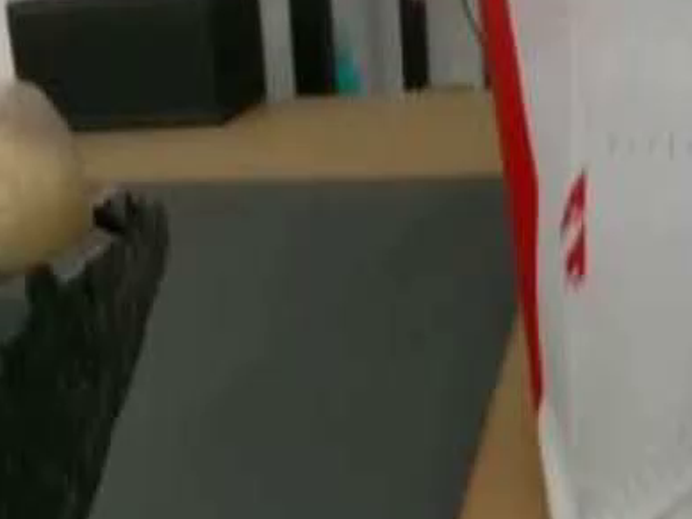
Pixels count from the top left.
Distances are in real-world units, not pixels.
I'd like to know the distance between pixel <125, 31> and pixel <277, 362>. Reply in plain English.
That's roughly 0.489 m.
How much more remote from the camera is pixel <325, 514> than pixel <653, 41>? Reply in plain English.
The gap is 0.095 m.
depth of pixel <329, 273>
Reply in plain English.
Approximately 0.481 m.
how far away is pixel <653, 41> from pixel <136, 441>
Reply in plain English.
Straight line: 0.239 m.
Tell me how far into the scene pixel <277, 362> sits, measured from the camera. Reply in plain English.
The depth is 0.401 m.
